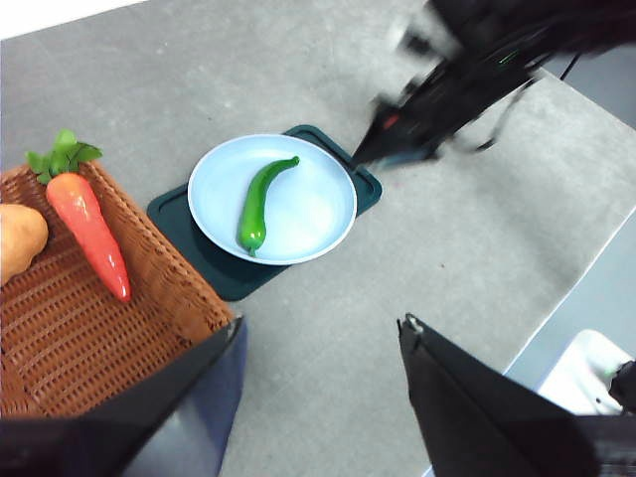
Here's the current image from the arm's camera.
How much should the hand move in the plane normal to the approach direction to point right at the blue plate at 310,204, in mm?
19 left and 86 down

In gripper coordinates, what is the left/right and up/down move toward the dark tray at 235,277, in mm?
99 left and 141 down

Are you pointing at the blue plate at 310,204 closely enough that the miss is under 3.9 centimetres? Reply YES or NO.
NO

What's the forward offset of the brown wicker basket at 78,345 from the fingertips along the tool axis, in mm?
239

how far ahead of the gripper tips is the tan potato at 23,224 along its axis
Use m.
0.282

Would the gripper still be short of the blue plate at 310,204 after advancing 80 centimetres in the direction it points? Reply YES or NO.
NO

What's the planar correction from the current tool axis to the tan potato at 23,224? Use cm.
27.9 left and 6.2 down

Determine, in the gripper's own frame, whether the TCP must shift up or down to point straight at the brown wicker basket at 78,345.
down

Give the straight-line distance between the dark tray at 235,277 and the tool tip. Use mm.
375

